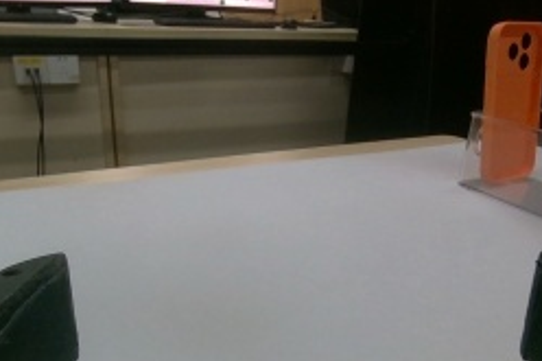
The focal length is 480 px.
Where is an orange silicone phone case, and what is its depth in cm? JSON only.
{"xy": [516, 44], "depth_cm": 46.1}
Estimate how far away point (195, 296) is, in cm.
28.5
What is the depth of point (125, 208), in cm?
39.0
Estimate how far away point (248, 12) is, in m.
1.833
